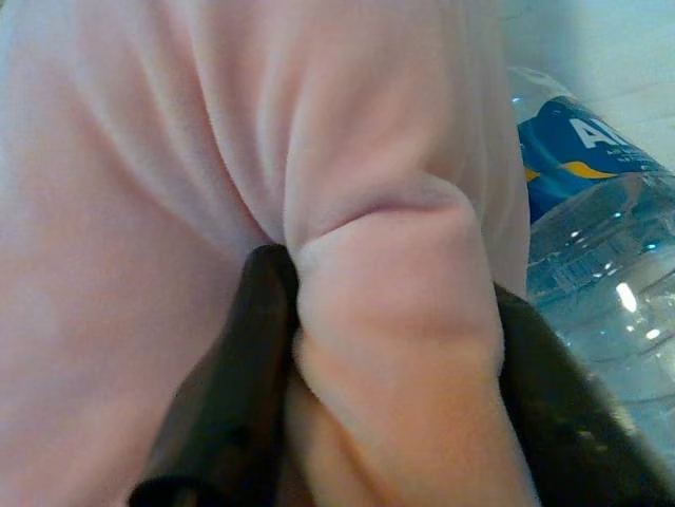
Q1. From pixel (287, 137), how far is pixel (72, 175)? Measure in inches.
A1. Somewhere around 2.2 in.

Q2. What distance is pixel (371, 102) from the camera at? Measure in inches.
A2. Pixel (371, 102) sits about 2.7 in away.

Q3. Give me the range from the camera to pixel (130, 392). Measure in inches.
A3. The depth is 3.4 in.

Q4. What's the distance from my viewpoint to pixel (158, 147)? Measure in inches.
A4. Somewhere near 3.5 in.

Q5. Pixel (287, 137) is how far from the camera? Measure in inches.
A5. Somewhere near 2.9 in.

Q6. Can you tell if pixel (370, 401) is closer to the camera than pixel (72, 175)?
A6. yep

